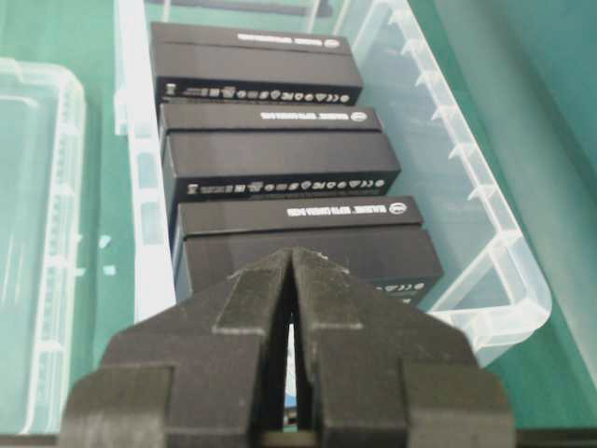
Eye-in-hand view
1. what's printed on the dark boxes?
white text and small symbols
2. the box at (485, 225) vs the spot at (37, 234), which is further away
the spot at (37, 234)
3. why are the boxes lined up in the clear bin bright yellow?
they're not yellow, the boxes in the bin are black.
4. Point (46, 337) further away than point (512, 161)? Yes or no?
no
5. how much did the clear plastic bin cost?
i can't tell the bin's price from a photo.
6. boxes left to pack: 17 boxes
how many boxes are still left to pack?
17 boxes
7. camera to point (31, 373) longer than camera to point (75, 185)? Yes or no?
no
